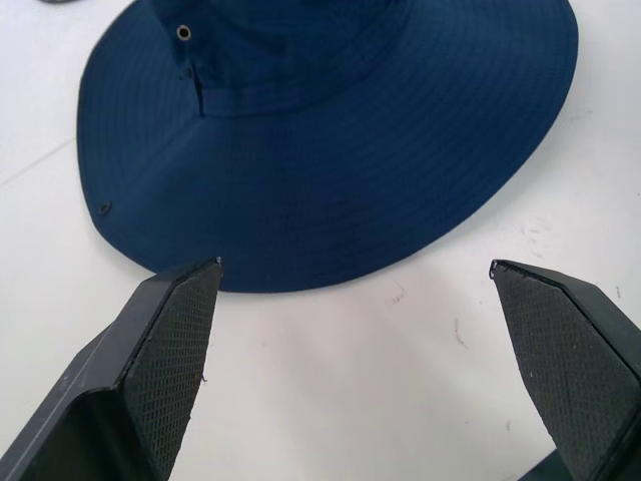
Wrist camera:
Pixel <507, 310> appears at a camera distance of 9.5 centimetres.
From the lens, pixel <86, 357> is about 6.1 centimetres away.
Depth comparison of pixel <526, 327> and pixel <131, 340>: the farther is pixel <526, 327>.
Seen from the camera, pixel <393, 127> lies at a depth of 19.8 centimetres.
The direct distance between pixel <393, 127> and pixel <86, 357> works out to 17.2 centimetres.
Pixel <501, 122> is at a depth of 19.4 centimetres.
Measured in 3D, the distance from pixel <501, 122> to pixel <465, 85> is 2.7 centimetres.
